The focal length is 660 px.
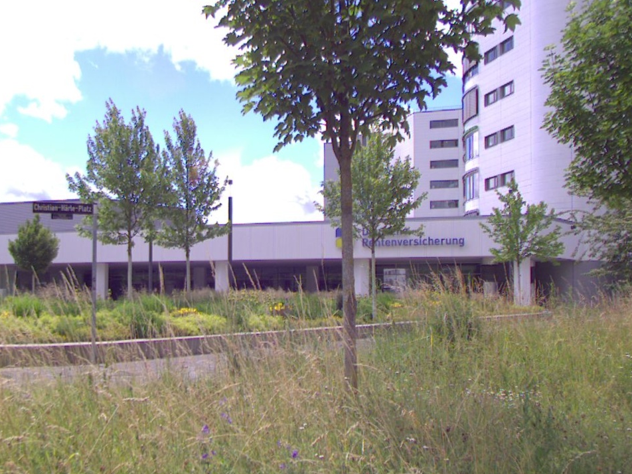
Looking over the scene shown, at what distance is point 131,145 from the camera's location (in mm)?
19518

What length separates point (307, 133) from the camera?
6.54 metres

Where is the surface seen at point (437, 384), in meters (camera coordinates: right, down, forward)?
(1.27, 1.52, 7.17)

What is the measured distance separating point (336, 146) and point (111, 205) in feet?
45.5

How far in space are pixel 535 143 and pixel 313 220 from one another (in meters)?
17.3

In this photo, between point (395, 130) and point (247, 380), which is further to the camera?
point (247, 380)

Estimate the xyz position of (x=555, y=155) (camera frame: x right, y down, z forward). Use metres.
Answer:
(16.21, -5.29, 48.52)

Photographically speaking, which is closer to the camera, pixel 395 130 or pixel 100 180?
pixel 395 130

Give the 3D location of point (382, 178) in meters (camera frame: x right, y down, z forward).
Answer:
(1.97, -1.72, 20.93)

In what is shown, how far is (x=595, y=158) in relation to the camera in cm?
1268

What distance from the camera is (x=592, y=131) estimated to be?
42.6ft

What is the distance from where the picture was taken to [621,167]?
43.5ft

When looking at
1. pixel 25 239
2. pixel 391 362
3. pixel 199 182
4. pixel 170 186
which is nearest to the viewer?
pixel 391 362

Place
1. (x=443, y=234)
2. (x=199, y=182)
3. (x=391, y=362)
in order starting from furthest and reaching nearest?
(x=443, y=234)
(x=199, y=182)
(x=391, y=362)

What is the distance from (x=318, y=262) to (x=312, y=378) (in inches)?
1788

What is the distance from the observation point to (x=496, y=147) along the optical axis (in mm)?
54064

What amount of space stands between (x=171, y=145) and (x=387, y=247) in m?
22.9

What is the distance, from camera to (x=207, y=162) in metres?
22.8

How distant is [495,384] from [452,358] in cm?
78

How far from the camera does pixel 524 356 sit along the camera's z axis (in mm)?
8143

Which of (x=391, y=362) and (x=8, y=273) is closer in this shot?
(x=391, y=362)

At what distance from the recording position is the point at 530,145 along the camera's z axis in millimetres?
50267

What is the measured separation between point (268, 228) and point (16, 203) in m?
28.4
